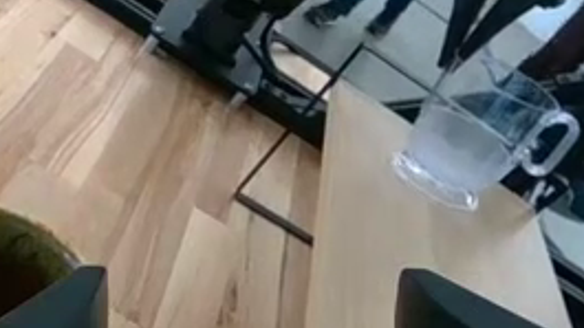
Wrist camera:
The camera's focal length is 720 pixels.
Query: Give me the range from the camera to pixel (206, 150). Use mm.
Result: roughly 659 millimeters
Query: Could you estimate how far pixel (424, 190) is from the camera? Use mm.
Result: roughly 511 millimeters
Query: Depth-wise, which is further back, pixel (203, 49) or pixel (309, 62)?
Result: pixel (309, 62)
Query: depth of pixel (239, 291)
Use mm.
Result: roughly 553 millimeters
